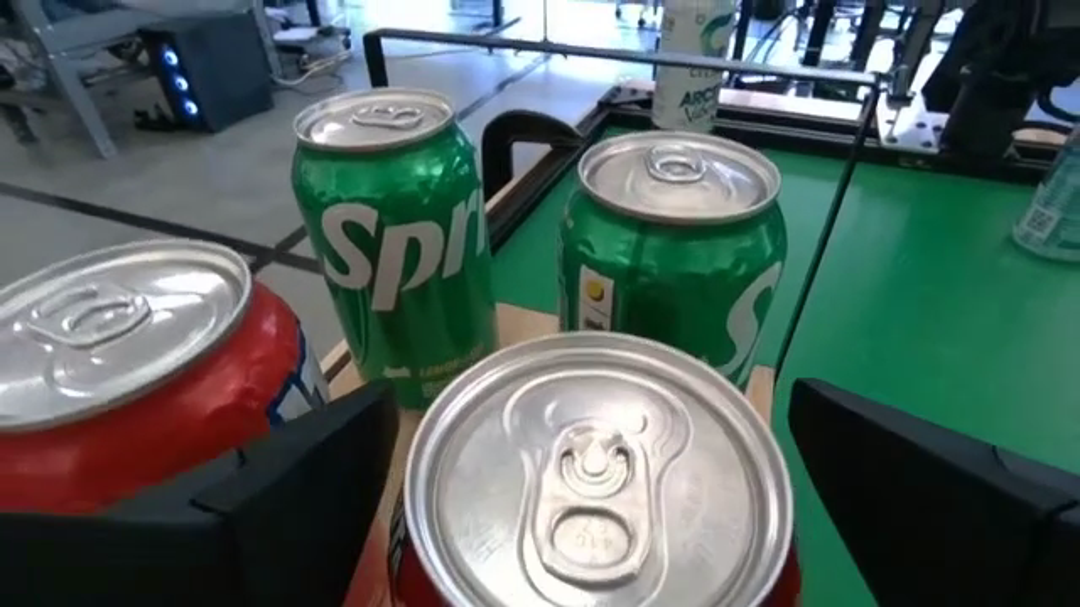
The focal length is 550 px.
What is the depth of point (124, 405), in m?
0.10
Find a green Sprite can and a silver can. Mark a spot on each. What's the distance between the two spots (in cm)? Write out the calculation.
Green Sprite can: pixel (383, 162), depth ≈ 17.5 cm
Silver can: pixel (598, 486), depth ≈ 7.8 cm
Difference across the image ≈ 9.4 cm
Depth difference = 17.5 − 7.8 = 9.7 cm
Total distance = √(difference across the image² + depth difference²) = √(9.4² + 9.7²) = 13.5 cm
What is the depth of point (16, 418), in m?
0.09
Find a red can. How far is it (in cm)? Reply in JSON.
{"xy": [159, 368], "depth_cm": 9.8}
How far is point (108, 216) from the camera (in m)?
2.12
